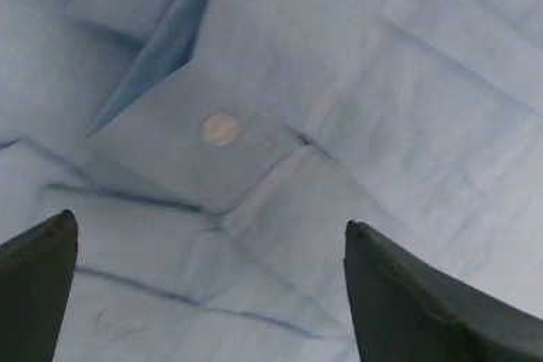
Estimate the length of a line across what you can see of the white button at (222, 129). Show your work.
True size ≈ 1.3 cm
Edge pixels: (202, 129), (239, 129)
Apparent size = 239 − 202 = 37 px
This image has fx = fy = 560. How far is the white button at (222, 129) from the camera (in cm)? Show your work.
Distance = focal length × true size ÷ apparent size = 560 × 1.3 ÷ 37 = 19.7 cm
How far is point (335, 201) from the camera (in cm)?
22.0
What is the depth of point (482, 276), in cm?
25.2
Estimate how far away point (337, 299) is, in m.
0.25
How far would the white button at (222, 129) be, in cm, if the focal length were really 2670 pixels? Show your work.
Distance = focal length × true size ÷ apparent size = 2670 × 1.3 ÷ 37 = 93.8 cm
